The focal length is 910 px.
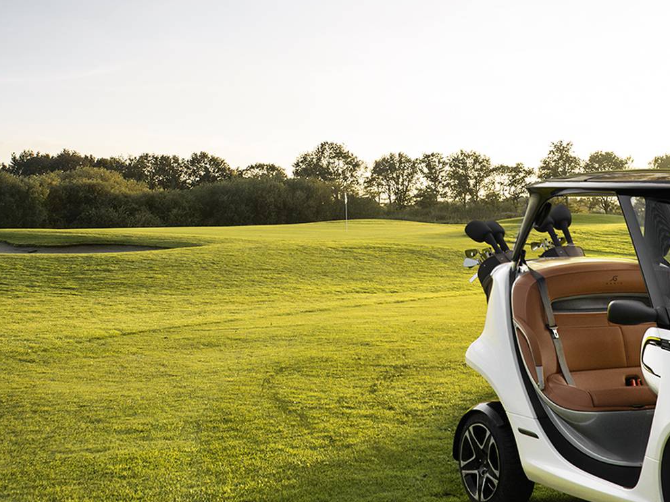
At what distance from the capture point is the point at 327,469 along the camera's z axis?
7468 mm

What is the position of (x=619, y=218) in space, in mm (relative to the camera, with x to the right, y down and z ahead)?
(17095, -1944, 53260)

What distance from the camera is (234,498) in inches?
267

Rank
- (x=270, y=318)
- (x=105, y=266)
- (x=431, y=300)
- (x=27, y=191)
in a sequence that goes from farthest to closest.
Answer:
1. (x=27, y=191)
2. (x=105, y=266)
3. (x=431, y=300)
4. (x=270, y=318)

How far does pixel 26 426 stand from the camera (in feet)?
31.7

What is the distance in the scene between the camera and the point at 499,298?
21.0 feet

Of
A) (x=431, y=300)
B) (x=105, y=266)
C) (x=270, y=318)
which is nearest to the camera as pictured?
(x=270, y=318)

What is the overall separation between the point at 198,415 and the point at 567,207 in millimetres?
4785

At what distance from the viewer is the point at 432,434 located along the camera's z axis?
858 centimetres

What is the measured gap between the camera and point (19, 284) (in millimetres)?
26256

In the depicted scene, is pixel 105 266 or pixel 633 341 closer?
pixel 633 341

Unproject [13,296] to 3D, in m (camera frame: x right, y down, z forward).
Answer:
(-8.16, 1.18, 24.55)

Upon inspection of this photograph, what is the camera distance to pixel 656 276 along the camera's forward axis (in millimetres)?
5002

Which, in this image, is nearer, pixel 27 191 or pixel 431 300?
pixel 431 300

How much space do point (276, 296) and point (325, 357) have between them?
12010mm

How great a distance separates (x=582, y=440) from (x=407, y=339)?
970cm

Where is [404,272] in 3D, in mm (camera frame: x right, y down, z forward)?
(2484, 757, 32093)

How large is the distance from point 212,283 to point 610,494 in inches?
913

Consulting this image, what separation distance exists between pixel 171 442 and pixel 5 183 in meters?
71.2

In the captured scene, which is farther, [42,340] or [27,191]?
[27,191]

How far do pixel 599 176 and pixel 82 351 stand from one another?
1161 cm

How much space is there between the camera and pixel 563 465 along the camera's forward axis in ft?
18.4

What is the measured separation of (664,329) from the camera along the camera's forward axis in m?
4.90
